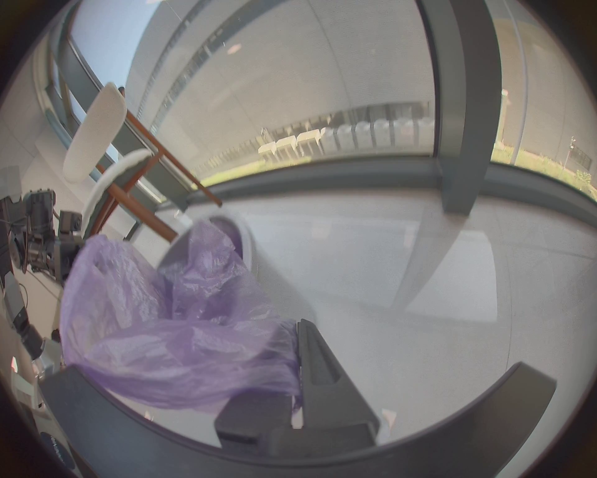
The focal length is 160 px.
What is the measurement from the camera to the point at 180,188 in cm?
97.4

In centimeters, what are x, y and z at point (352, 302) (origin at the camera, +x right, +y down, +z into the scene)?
(10.6, 12.0, 29.2)

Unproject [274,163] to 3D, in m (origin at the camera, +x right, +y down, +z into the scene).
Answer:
(-0.095, -0.308, 0.608)

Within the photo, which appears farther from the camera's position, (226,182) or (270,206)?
(226,182)

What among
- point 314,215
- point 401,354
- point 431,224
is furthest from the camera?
point 314,215

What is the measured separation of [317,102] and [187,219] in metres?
0.964

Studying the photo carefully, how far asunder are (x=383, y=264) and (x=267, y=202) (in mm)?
450

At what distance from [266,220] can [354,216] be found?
0.932 ft

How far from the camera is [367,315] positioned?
10.49 inches

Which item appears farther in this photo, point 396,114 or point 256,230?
point 256,230

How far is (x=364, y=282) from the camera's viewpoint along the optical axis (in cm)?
30.3

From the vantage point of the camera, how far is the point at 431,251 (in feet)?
0.882

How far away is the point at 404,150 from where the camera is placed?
14.11 inches

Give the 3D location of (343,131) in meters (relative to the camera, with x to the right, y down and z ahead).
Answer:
(0.131, -0.313, 0.405)

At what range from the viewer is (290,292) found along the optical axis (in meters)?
0.358

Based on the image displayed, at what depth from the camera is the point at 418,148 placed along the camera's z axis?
33.2 cm

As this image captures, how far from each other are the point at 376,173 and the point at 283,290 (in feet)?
1.222

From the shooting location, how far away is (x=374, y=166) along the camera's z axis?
389 mm

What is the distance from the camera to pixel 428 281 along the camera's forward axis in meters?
0.245

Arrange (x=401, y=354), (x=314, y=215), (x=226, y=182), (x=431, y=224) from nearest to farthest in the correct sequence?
1. (x=401, y=354)
2. (x=431, y=224)
3. (x=314, y=215)
4. (x=226, y=182)

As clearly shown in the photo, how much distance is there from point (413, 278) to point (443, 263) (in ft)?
0.240

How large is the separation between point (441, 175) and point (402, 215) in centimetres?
14.0

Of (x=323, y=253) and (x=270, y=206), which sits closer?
(x=323, y=253)
